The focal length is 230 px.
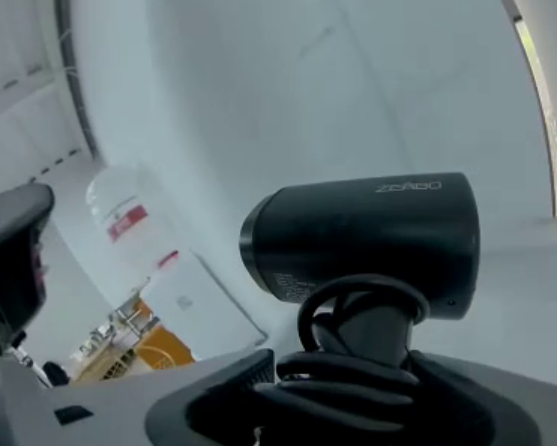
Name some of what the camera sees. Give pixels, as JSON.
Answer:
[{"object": "hair dryer", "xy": [371, 236]}]

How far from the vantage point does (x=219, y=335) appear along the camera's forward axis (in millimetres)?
1140

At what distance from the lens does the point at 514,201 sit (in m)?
0.218

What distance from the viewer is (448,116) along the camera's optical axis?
0.775 feet

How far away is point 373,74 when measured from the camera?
0.274 metres

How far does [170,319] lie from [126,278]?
0.933 feet

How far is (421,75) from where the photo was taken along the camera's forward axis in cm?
23.5

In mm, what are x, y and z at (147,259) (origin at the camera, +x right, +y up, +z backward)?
(-637, -164, -1069)

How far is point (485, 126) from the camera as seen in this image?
0.208m

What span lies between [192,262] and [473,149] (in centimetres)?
114.1

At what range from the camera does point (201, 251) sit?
102.1cm

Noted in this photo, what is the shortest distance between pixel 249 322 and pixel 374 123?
1172mm

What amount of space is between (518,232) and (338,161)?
330 millimetres

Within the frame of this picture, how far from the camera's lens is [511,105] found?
0.567 ft

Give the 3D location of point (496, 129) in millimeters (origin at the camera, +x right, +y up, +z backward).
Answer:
(274, 131, -199)

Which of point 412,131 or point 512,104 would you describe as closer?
point 512,104

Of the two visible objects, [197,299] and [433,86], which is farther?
[197,299]
